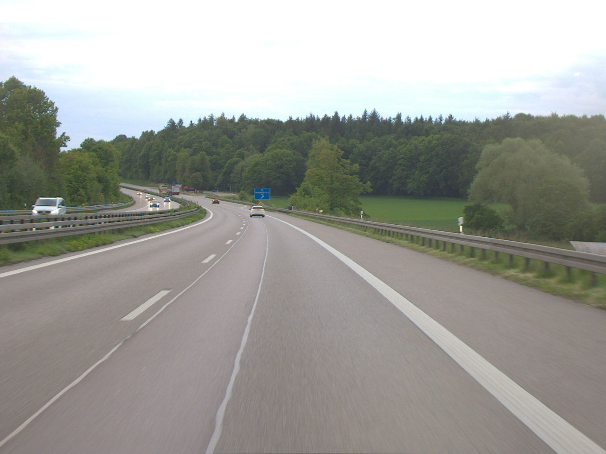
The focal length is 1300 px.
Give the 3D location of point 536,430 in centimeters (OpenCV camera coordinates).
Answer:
(158, 137, 879)

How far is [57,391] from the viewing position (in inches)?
409

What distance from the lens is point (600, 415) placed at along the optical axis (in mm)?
9499

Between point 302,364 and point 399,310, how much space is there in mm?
6437

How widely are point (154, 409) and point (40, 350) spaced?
3947 millimetres

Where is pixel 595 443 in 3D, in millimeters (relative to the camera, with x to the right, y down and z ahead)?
(1867, 1375, 8272)

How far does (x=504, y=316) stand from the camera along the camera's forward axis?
17.6m

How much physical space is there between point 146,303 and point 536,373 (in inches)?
347

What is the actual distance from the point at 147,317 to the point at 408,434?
8.93 metres

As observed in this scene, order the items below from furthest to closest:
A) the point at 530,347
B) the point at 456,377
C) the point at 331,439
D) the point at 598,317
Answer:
the point at 598,317
the point at 530,347
the point at 456,377
the point at 331,439

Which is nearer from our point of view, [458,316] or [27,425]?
[27,425]

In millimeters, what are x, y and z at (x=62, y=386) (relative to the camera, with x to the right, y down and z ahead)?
(-1980, 1305, 10708)

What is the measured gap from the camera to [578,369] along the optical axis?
39.5 ft

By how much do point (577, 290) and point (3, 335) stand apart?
434 inches

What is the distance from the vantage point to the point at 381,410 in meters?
9.53

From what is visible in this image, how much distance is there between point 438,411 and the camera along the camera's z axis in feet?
31.2

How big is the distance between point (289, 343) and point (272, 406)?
431cm

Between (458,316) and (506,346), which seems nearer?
(506,346)

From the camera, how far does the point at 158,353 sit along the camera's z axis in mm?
13112

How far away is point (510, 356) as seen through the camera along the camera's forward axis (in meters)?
13.0

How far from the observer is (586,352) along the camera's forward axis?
13.4 meters

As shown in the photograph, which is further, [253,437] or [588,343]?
[588,343]

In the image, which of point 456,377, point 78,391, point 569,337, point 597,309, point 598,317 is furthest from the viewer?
point 597,309
